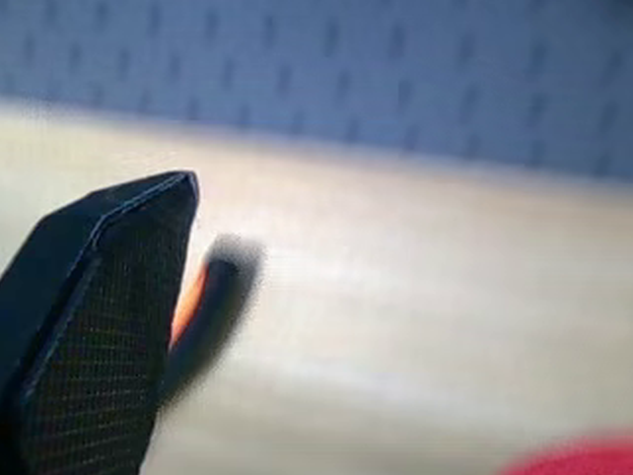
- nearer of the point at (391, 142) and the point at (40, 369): The point at (40, 369).
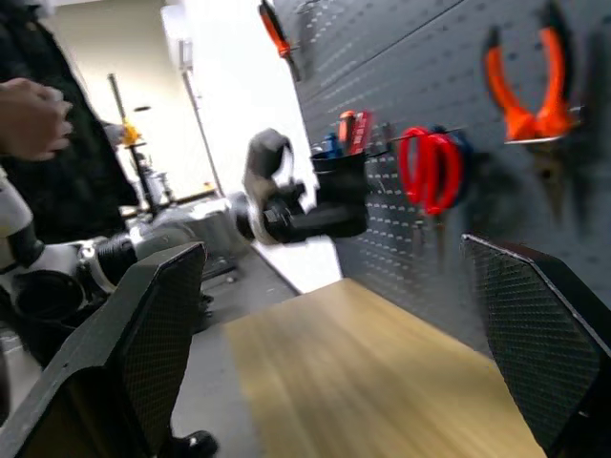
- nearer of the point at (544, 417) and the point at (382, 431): The point at (544, 417).
